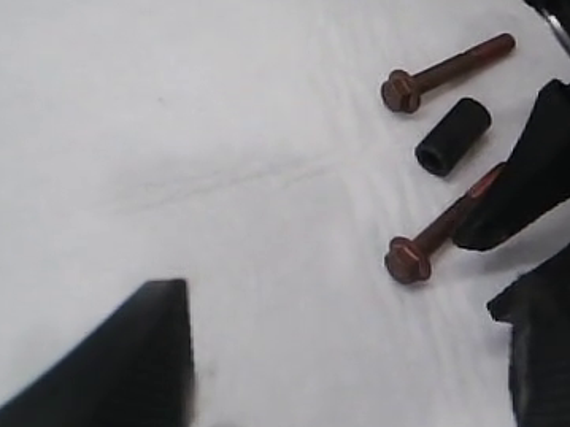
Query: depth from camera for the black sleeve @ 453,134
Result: about 32.3 centimeters
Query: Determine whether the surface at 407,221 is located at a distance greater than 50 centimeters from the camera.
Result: nope
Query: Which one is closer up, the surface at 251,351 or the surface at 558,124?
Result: the surface at 558,124
